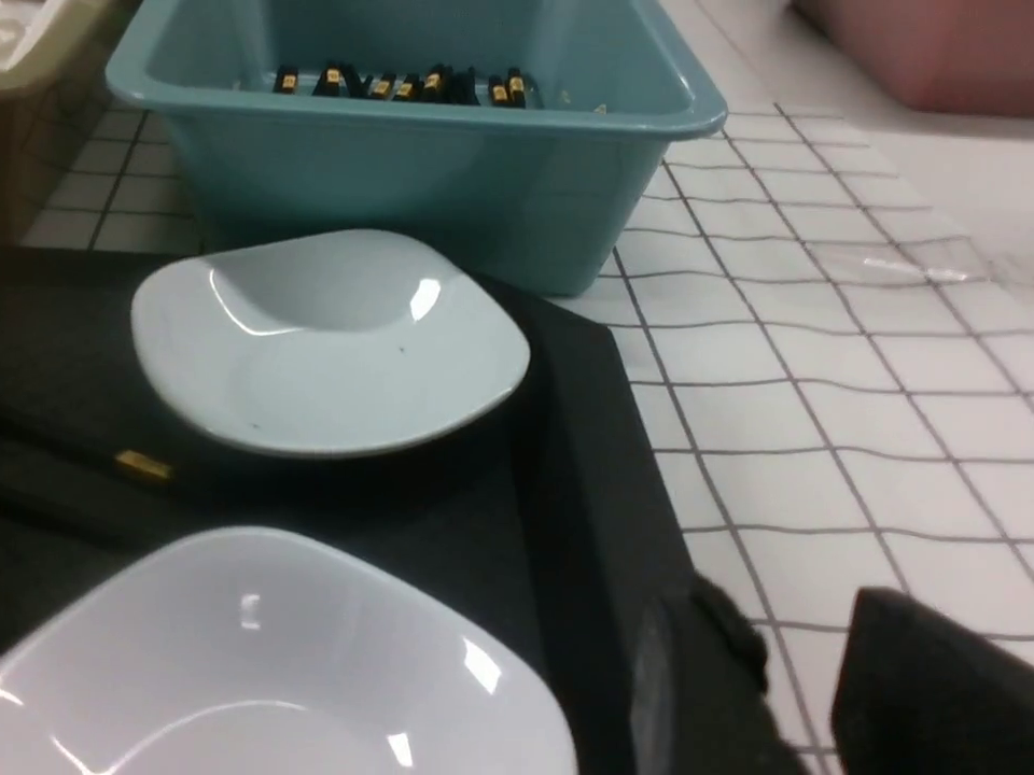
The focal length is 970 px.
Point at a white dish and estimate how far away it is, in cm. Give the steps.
Location: (326, 346)
Endpoints: (149, 380), (506, 316)
Span in pixels = √((506 − 149)² + (380 − 316)²) = 363 px
Real span ≈ 12.9 cm
Depth = focal length × real span / span in pixels = 970 × 12.9 / 363 = 34.5 cm
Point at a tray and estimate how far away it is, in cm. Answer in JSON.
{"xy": [517, 518], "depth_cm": 31.8}
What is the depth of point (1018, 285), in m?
0.47
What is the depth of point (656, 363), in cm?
39.8
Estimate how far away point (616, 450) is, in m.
0.31
